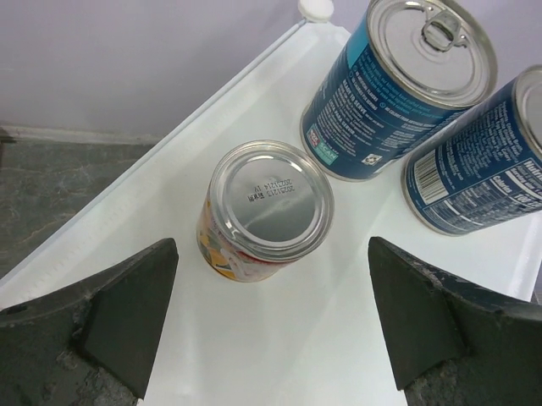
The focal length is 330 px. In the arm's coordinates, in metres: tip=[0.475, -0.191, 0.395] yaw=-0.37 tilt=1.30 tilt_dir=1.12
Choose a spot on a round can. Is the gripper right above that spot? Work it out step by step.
Round can: pixel (417, 63)
Spot straight below the gripper: (267, 248)
Gap right in the image ≈ 0.074 m
Gap up in the image ≈ 0.097 m
Image right, in the arm's axes = (cos(yaw), sin(yaw)) = (cos(-0.37), sin(-0.37)) = (0.932, -0.362)
Image up, in the arm's axes = (-sin(yaw), cos(yaw)) = (0.362, 0.932)
Move = gap right · image right + gap up · image up = 0.074 · (0.932, -0.362) + 0.097 · (0.362, 0.932) = (0.104, 0.064) m
Goal = tip + move = (0.475, -0.191) + (0.104, 0.064) = (0.579, -0.127) m
Length of the move = √(0.104² + 0.064²) = 0.122 m
Lined up (within 0.02 m)? 0.122 ≥ 0.02, so no
